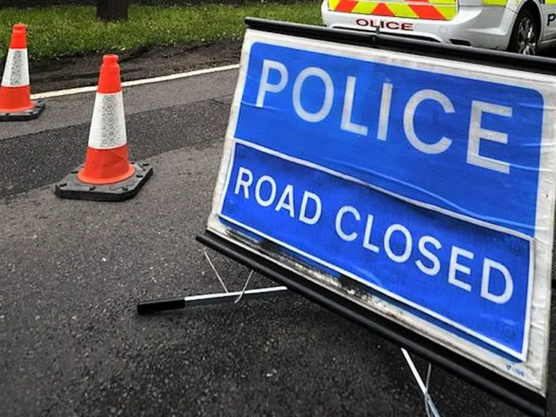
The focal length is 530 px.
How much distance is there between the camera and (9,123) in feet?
14.8

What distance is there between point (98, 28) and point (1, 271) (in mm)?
6789

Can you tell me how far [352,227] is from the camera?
5.98 ft

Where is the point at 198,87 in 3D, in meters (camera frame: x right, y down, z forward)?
(-0.88, -1.32, 5.85)

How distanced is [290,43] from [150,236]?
1.38 metres

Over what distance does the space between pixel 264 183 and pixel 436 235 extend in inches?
27.4

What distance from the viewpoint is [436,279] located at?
5.31 ft

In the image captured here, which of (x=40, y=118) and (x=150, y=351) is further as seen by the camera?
(x=40, y=118)

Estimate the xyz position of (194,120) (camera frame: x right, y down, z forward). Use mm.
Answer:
(-754, -788, 4789)

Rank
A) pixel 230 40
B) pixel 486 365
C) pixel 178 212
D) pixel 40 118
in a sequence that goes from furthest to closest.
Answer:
pixel 230 40, pixel 40 118, pixel 178 212, pixel 486 365

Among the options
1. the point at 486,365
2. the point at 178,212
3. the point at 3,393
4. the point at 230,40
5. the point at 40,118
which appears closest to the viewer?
the point at 486,365

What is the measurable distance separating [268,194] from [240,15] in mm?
9885

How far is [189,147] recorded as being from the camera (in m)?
4.18

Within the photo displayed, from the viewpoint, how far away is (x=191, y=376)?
1908mm

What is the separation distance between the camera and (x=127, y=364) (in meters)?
1.96

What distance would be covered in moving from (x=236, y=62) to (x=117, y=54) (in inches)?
64.4

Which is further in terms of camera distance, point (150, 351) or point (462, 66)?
point (150, 351)

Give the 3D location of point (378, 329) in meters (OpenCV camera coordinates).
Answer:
(0.32, 0.38, 1.69)

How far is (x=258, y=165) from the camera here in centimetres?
207

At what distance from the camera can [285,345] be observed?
2.08 meters

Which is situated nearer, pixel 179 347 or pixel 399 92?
pixel 399 92

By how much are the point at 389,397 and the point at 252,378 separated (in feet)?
1.59

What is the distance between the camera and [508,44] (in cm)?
536
